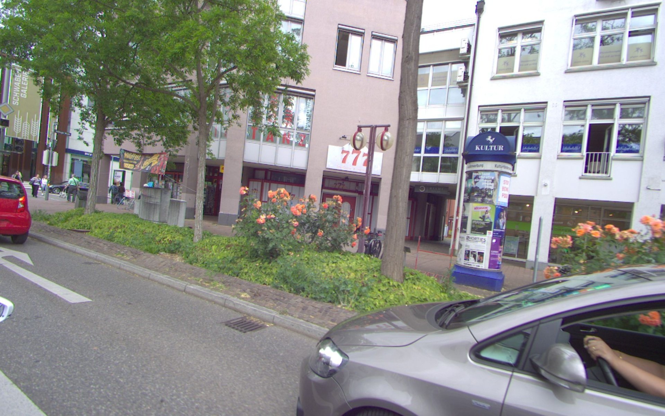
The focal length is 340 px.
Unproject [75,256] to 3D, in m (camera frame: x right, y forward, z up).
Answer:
(-5.64, 7.45, -0.82)

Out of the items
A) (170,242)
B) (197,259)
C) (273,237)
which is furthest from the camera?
(170,242)

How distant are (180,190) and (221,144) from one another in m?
6.04

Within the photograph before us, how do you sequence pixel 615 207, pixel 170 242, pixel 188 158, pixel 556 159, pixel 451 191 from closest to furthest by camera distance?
1. pixel 170 242
2. pixel 556 159
3. pixel 615 207
4. pixel 188 158
5. pixel 451 191

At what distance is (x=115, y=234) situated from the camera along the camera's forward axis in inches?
337

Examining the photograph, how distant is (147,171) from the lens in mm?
10025

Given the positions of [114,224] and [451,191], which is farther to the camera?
[451,191]

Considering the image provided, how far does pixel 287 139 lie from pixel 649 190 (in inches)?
602

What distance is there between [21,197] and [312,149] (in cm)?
1233

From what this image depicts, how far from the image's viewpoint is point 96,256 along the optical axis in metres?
7.23

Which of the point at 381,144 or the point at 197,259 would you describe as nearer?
the point at 197,259

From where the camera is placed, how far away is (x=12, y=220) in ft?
24.3

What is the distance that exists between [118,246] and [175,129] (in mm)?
8400

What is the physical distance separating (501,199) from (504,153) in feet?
3.93

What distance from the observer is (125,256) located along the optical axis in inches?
288

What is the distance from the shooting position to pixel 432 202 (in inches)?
1013

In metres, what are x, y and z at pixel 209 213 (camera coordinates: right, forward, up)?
(-8.38, 22.99, 0.22)

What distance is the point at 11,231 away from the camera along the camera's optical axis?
741 cm

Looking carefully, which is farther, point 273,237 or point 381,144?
point 381,144

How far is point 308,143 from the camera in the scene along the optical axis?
18.0 m

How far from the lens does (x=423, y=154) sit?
18.1 meters

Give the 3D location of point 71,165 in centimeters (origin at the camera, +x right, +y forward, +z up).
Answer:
(-3341, 4348, 632)

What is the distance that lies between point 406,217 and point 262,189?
15136mm
